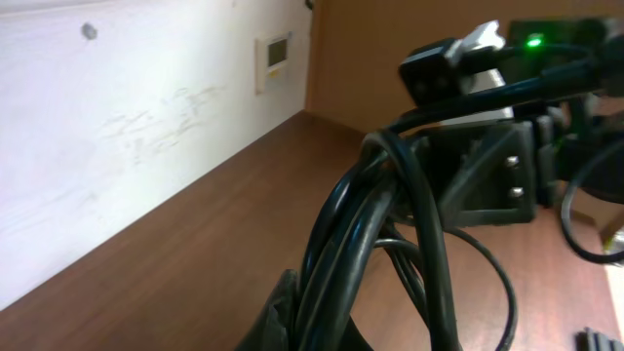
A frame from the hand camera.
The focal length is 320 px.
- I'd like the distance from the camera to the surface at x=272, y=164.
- about 76.9 centimeters
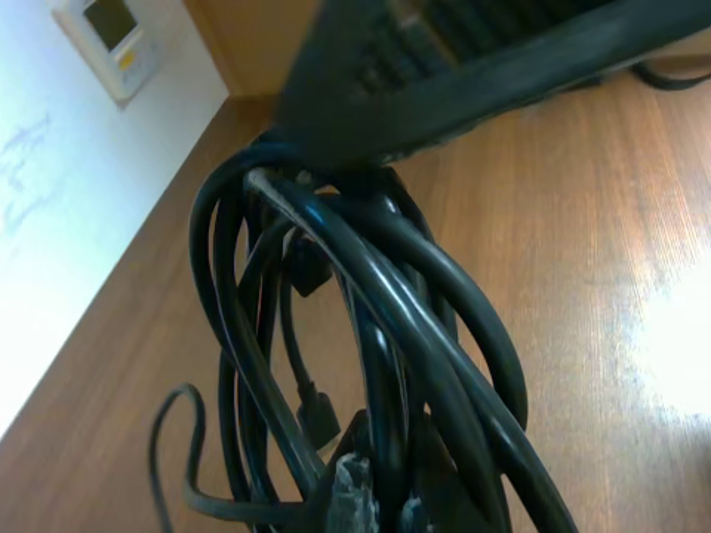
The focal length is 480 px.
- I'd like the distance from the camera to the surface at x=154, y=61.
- about 73.6 centimeters
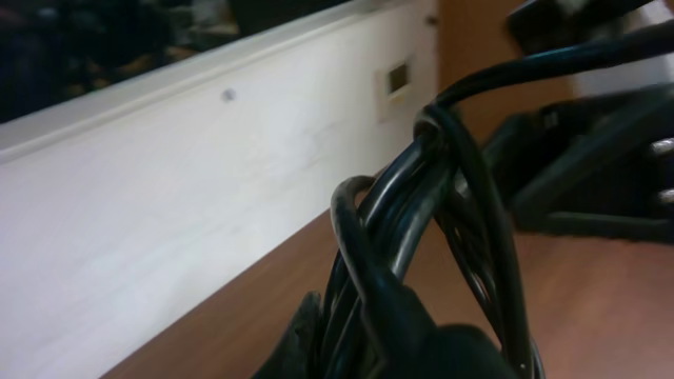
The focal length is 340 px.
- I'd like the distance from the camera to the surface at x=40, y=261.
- about 43.9 centimeters
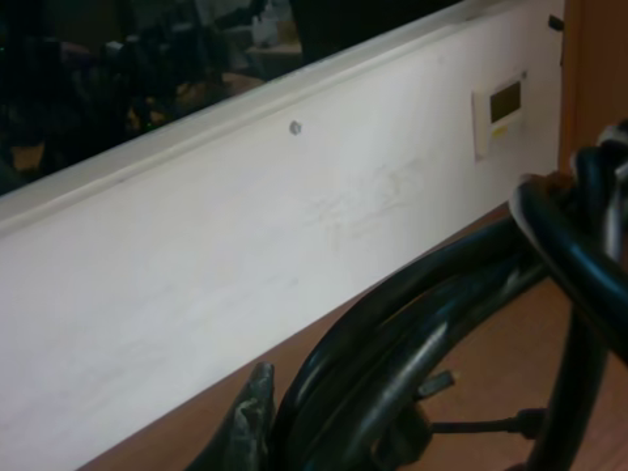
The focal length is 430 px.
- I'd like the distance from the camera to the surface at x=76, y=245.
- about 49.8 centimeters
